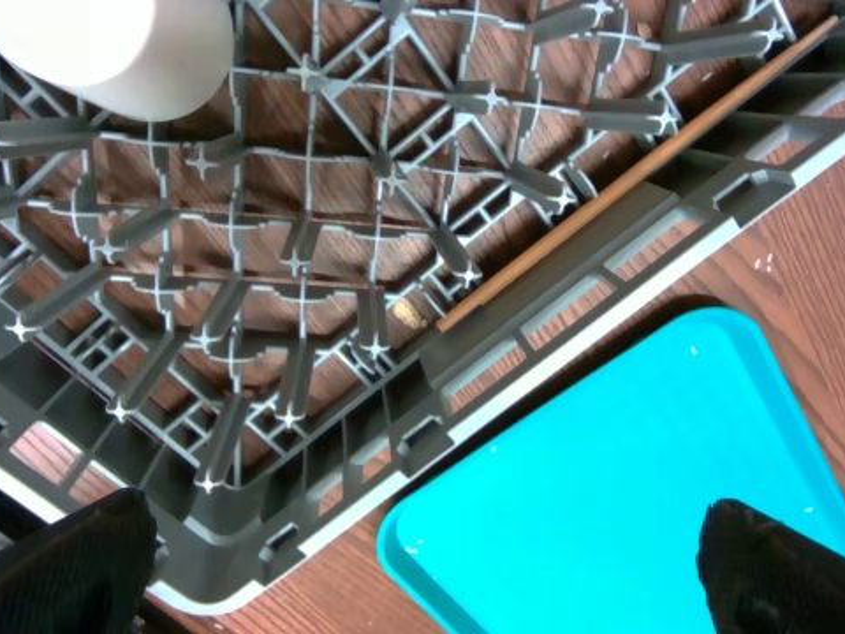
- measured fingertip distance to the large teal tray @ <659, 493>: 38.8cm
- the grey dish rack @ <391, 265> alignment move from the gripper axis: 2.1cm left / 4.6cm down
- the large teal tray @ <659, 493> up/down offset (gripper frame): 23.5cm down
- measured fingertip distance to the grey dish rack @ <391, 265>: 24.6cm
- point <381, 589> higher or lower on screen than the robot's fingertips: lower
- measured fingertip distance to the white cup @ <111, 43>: 17.8cm
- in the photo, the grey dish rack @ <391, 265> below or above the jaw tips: above
